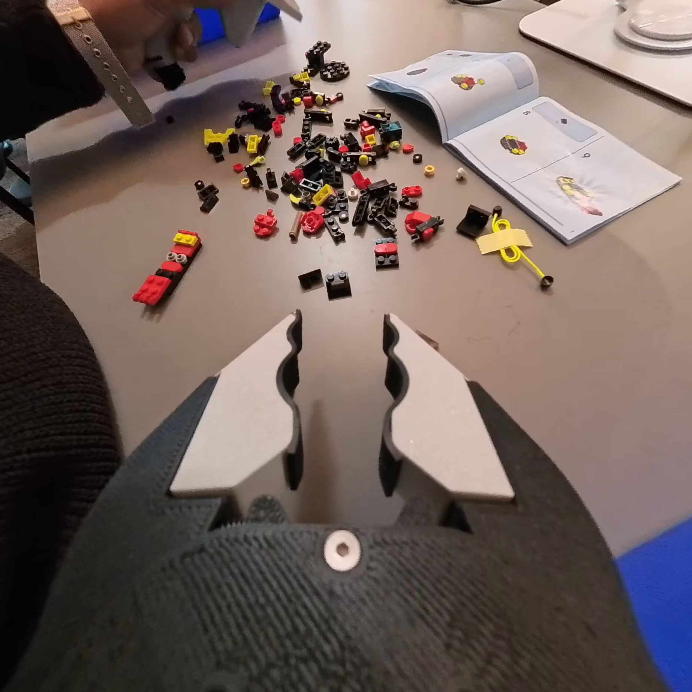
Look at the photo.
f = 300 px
Which object, pixel (x=482, y=55) or pixel (x=363, y=263), has more distance to the camera? pixel (x=482, y=55)
is pixel (x=178, y=424) behind pixel (x=158, y=290) depth-wise
Answer yes or no. No.
Can you tell how far pixel (x=475, y=343) is from the camera (m)? 0.179
Measure the straight-line distance from pixel (x=576, y=268) to pixel (x=178, y=424). In m, please. 0.234
Looking at this photo, what's the depth of pixel (x=576, y=268) (m)? 0.194
Looking at this photo, what's the depth of pixel (x=365, y=273) (m)? 0.209
Give the 3D distance separating pixel (x=158, y=290) and pixel (x=363, y=263). In m, please. 0.142
How far do you reckon pixel (x=475, y=343) is from pixel (x=482, y=55) (m)? 0.295
